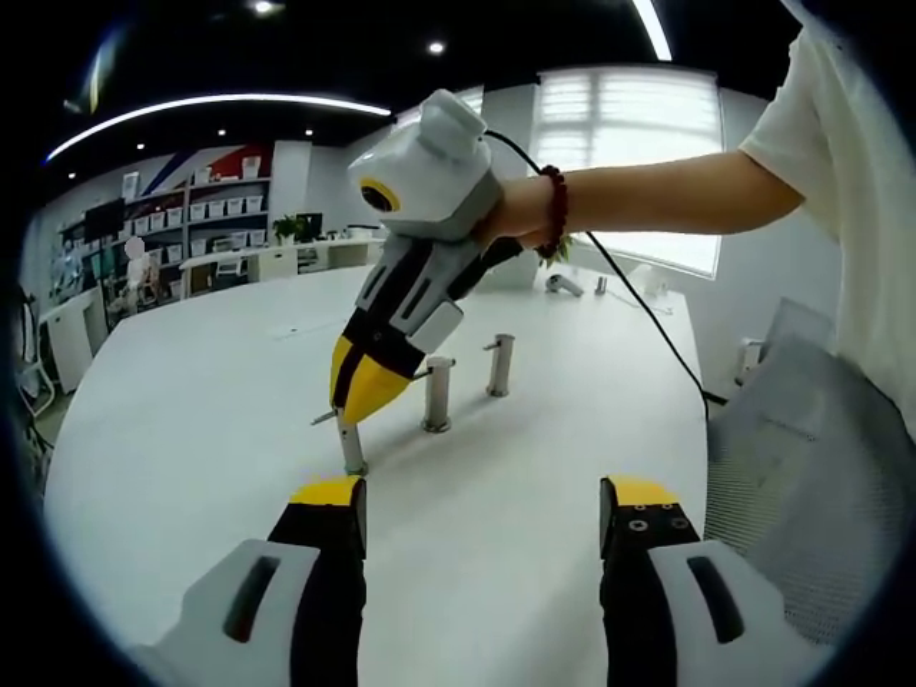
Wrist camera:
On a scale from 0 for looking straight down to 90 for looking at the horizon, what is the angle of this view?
68 deg
